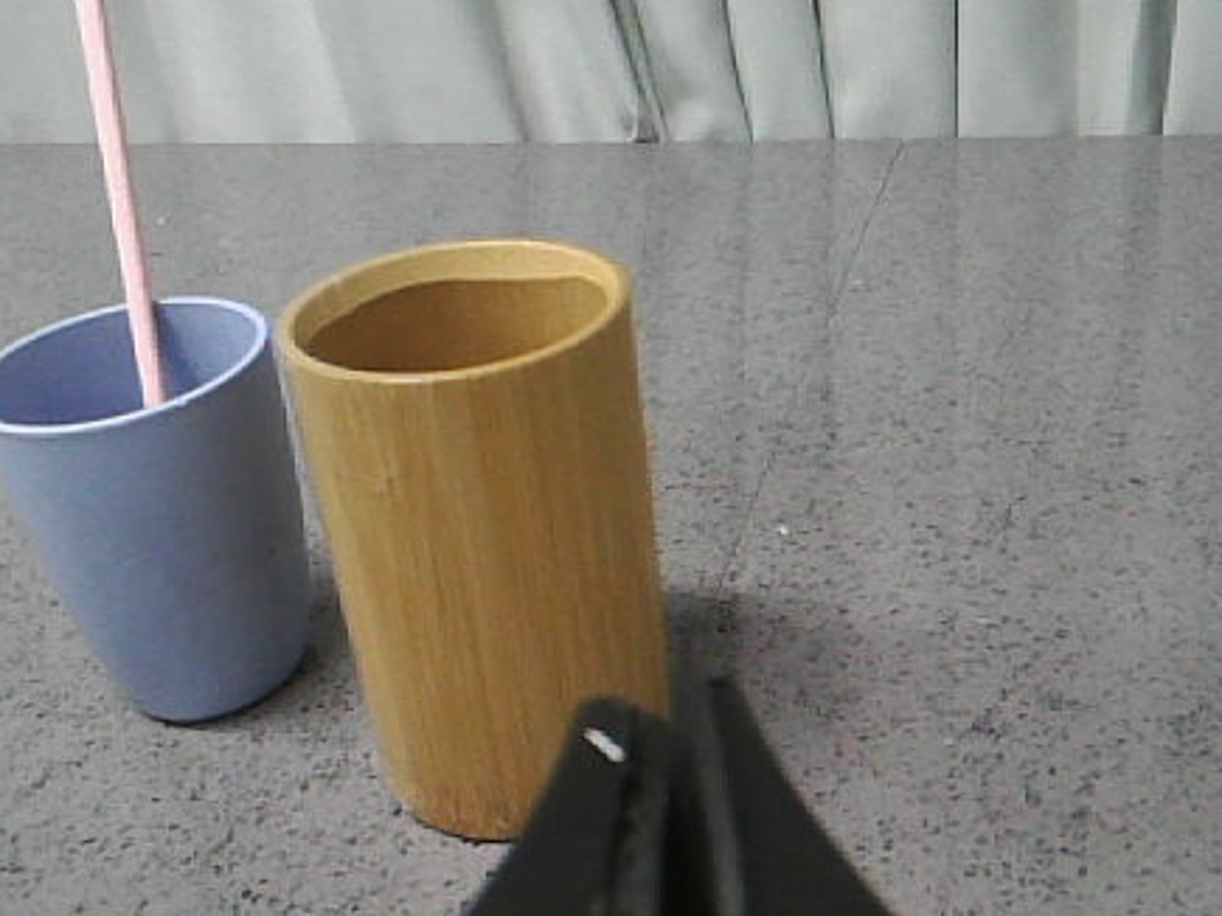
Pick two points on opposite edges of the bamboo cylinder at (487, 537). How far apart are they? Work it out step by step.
True span ≈ 7.6 cm
Edge pixels: (338, 572), (650, 500)
Apparent span = √((650 - 338)² + (572 - 500)²) = 320 px
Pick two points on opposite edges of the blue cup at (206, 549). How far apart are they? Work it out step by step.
True span ≈ 12.1 cm
Edge pixels: (88, 312), (275, 686)
Apparent span = √((275 - 88)² + (686 - 312)²) = 418 px
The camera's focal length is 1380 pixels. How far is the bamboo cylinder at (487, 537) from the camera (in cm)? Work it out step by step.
Depth = focal length · true span / apparent span = 1380 · 7.6 / 320 = 32.8 cm
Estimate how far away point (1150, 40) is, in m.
0.738
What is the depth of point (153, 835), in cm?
36.3
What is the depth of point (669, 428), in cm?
52.5
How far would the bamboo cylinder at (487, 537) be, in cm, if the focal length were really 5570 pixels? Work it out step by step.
Depth = focal length · true span / apparent span = 5570 · 7.6 / 320 = 132.3 cm
